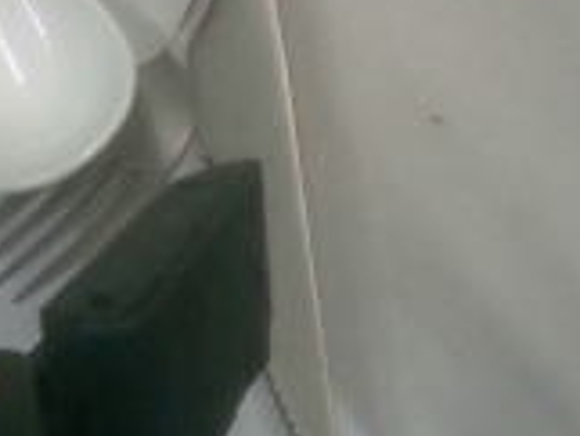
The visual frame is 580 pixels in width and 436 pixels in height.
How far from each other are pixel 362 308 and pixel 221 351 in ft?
0.286

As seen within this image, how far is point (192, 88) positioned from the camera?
17.4cm

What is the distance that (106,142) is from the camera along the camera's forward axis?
0.528ft

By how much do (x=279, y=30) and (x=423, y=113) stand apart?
37mm

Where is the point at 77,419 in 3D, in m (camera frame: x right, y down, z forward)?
(-0.017, 0.017, 0.073)

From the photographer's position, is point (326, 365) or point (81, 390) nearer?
point (81, 390)

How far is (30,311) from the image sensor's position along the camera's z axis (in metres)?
0.179

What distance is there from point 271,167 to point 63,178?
0.039 meters

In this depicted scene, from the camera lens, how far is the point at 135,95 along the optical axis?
0.184 metres

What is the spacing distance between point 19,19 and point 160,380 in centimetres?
12.9

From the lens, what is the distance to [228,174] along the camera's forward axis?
9.8 cm

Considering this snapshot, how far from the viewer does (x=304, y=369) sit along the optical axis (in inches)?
6.00

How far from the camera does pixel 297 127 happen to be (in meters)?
0.181

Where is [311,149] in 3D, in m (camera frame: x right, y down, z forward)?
(0.005, -0.016, 0.180)

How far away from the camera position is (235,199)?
3.62 inches

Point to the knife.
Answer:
(271, 171)

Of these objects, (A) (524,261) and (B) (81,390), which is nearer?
(B) (81,390)

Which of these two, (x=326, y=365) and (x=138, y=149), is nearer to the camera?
(x=326, y=365)
